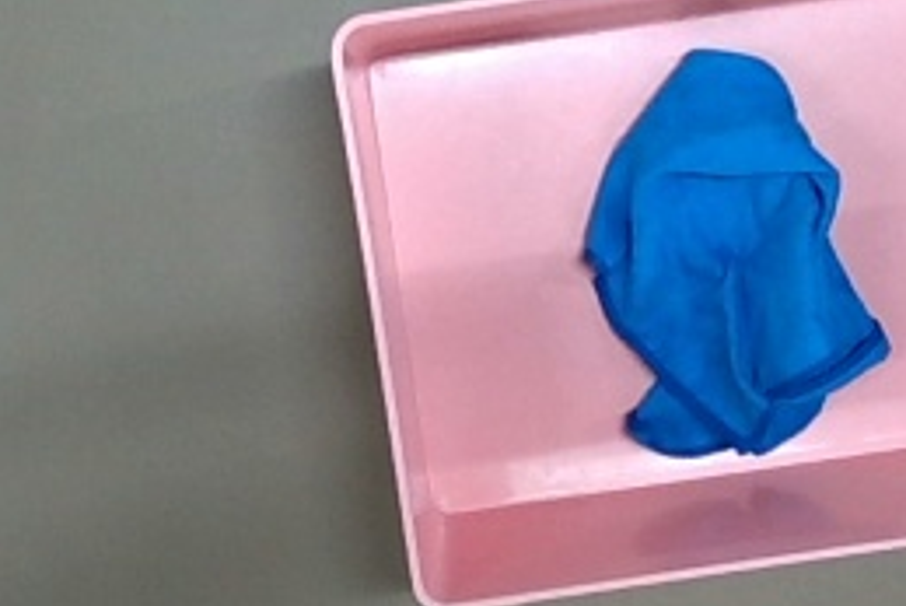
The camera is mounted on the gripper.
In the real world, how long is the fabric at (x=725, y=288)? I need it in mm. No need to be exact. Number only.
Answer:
170
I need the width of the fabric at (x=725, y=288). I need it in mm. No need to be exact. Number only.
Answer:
105
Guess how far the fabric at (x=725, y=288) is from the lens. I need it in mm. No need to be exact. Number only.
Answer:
608
